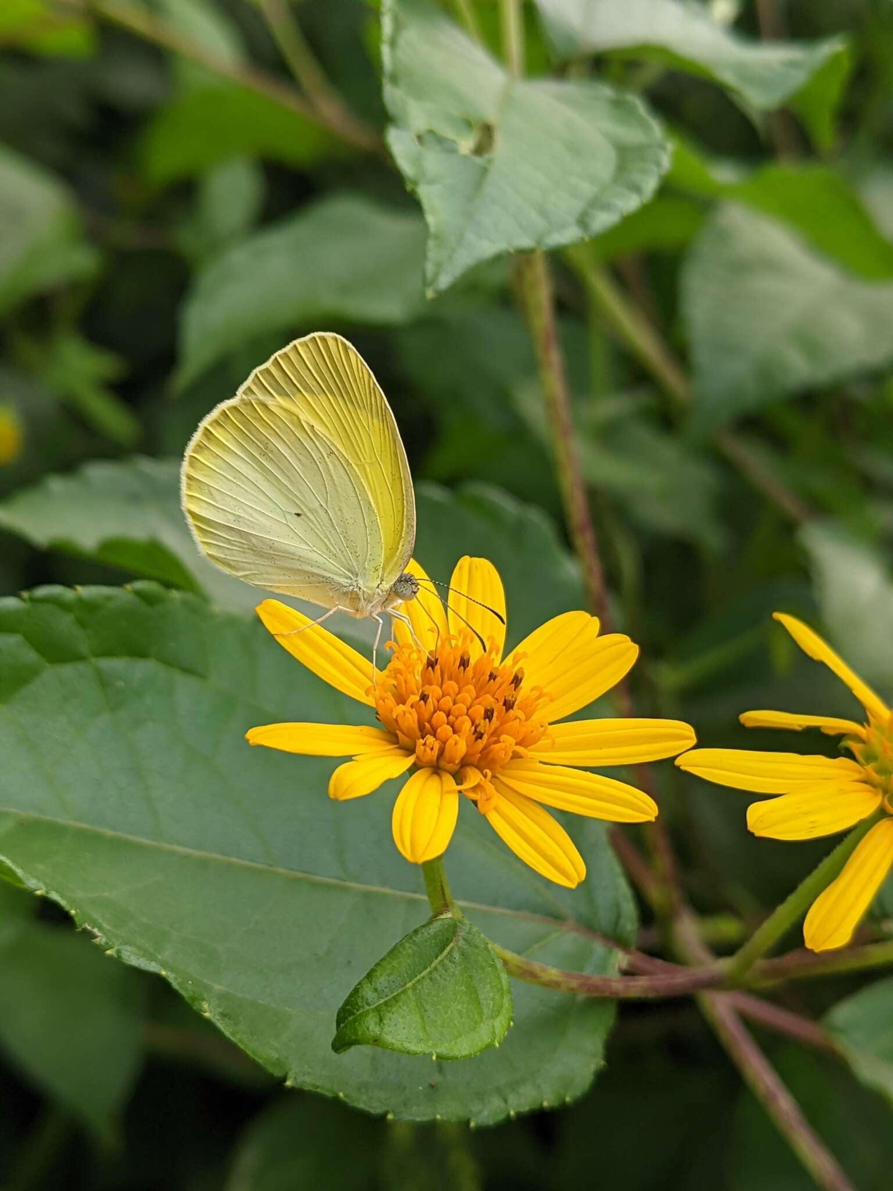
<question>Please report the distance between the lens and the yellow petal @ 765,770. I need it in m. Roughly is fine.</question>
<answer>Around 0.12m.</answer>
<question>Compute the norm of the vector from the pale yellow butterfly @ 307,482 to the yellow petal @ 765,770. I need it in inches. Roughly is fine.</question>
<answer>Around 2in.</answer>
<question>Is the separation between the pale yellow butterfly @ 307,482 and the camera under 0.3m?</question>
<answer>Yes.</answer>
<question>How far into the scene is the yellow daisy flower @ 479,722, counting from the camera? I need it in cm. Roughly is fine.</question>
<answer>Around 12cm.</answer>
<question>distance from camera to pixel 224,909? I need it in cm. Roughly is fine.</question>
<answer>Around 11cm.</answer>
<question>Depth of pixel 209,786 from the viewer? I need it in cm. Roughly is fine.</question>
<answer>Around 12cm.</answer>
